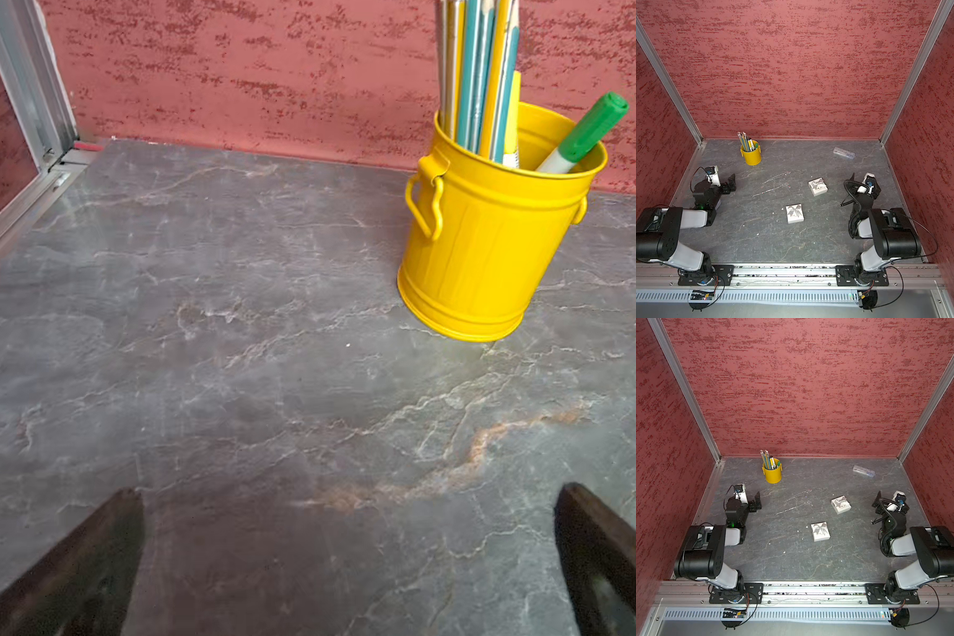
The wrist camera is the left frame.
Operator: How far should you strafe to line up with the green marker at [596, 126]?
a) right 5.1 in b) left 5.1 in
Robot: a) right 5.1 in
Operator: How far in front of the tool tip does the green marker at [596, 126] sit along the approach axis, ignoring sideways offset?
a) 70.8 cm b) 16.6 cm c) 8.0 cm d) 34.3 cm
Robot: b) 16.6 cm
